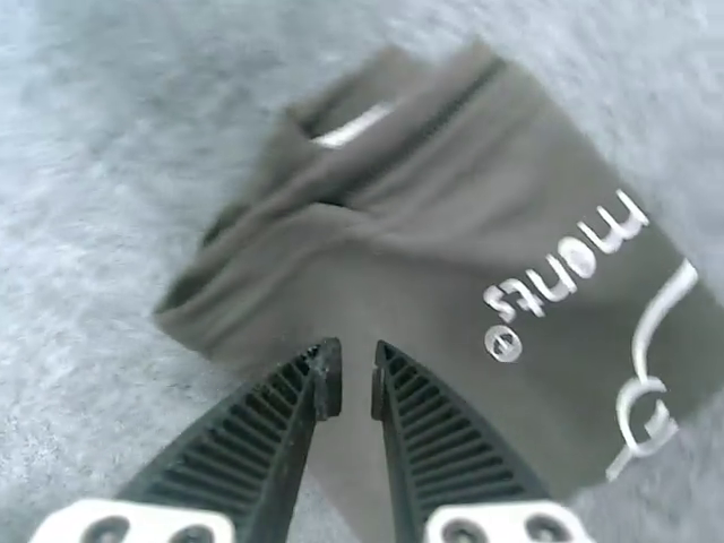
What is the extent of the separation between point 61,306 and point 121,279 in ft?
0.084

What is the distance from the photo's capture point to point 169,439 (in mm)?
206

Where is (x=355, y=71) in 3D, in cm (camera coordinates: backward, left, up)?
(-18.9, 0.7, 7.4)

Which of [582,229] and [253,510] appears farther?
[582,229]

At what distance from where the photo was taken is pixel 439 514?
0.076 metres

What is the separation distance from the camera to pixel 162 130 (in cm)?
19.2

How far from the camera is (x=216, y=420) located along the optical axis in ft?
0.321

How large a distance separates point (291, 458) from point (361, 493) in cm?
11.0

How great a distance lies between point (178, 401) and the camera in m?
0.205

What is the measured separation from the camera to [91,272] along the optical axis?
19.8cm

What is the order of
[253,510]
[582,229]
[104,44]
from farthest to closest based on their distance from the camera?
[104,44] > [582,229] > [253,510]

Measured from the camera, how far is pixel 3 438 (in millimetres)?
203

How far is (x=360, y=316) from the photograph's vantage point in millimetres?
179

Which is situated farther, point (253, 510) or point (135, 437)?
point (135, 437)

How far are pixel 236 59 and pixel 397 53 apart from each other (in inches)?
2.32

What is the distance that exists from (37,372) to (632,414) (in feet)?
0.738

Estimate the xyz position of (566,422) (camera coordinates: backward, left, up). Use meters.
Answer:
(-0.184, -0.069, -0.054)

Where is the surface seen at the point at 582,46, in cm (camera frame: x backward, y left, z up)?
(-18.9, -7.7, 8.3)

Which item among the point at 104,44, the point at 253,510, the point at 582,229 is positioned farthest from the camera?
the point at 104,44

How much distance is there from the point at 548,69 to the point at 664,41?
0.044 meters

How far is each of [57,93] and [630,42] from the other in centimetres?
21.3

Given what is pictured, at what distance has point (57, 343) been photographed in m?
0.200
